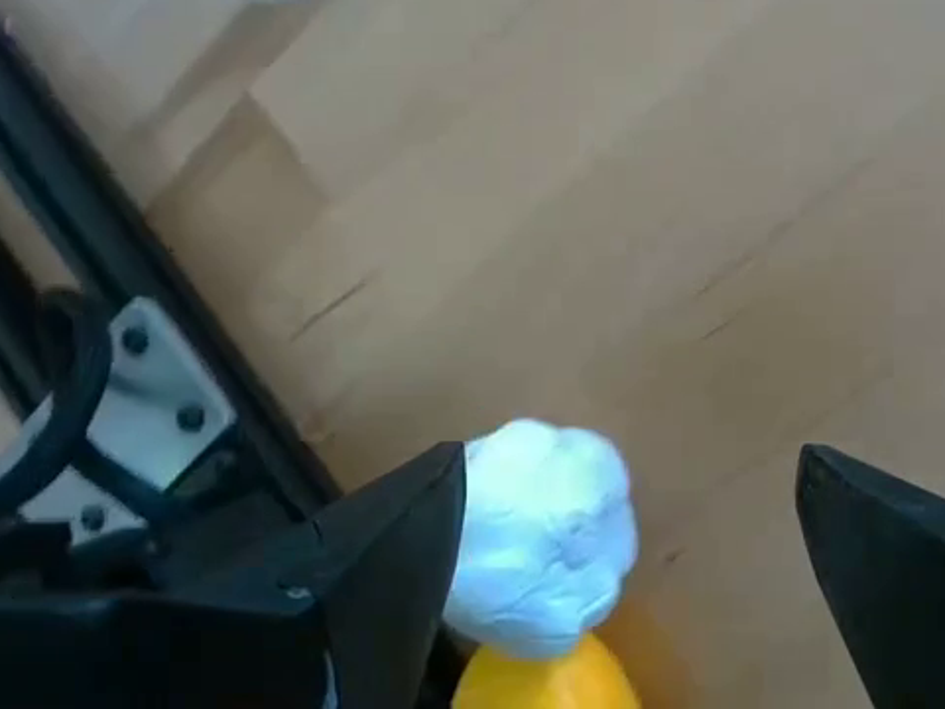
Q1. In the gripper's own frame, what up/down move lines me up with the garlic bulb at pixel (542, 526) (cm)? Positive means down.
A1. 3.3

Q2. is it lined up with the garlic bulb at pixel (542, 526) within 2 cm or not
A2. no

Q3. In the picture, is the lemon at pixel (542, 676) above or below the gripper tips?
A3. below

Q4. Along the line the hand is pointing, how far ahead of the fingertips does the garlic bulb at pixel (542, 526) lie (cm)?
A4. 3.1

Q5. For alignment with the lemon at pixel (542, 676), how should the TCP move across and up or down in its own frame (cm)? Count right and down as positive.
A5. [-1.3, 7.9]

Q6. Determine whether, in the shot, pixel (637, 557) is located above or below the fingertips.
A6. below

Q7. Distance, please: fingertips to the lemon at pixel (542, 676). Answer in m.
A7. 0.086

